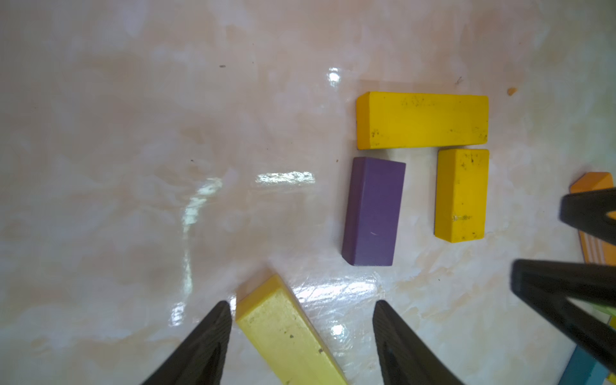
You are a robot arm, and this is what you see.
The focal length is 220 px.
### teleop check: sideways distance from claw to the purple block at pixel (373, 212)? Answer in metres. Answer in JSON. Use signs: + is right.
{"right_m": 0.040}

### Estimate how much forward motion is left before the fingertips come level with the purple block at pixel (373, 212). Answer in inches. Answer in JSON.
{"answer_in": 1.8}

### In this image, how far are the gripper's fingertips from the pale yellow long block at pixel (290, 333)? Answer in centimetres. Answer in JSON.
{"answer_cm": 3.5}

